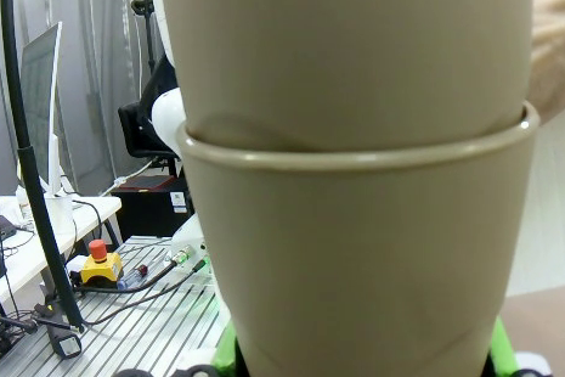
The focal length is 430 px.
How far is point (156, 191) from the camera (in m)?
2.02
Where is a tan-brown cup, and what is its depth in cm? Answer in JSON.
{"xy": [362, 263], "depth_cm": 6.8}
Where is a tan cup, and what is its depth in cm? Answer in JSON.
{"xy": [349, 12], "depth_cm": 5.5}
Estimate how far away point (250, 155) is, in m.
0.07
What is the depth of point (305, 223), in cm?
6.6
